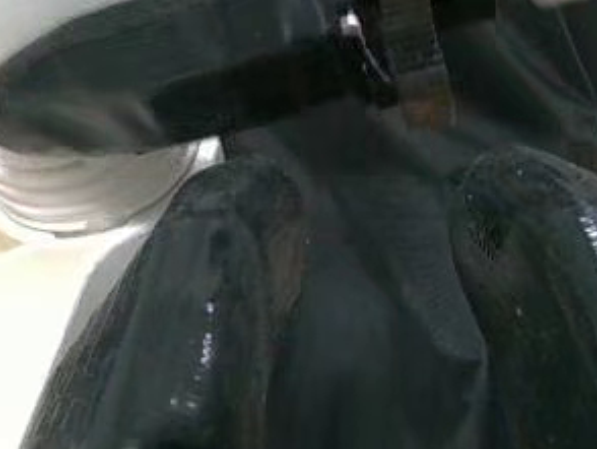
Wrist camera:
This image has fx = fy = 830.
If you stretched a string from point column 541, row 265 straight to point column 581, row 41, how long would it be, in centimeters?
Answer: In the real scene, point column 541, row 265 and point column 581, row 41 are separated by 19.1 cm, point to point.
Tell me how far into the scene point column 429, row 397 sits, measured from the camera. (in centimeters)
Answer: The estimated depth of point column 429, row 397 from the camera is 17.3 cm.
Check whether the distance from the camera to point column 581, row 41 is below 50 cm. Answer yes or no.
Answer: yes
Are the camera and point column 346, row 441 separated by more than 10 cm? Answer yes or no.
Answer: yes
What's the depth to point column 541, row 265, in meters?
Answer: Point column 541, row 265 has a depth from the camera of 0.072 m.
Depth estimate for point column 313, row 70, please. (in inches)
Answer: Relative to the camera, point column 313, row 70 sits at a depth of 5.3 in.
